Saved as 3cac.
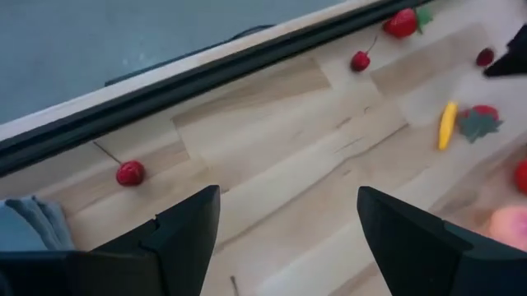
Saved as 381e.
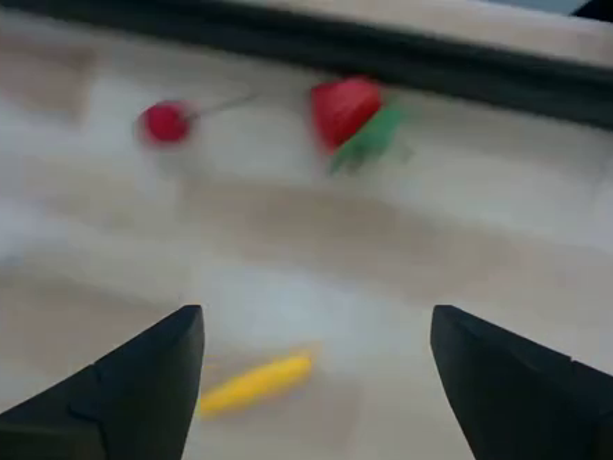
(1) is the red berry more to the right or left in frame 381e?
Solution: left
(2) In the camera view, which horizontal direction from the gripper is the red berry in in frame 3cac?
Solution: right
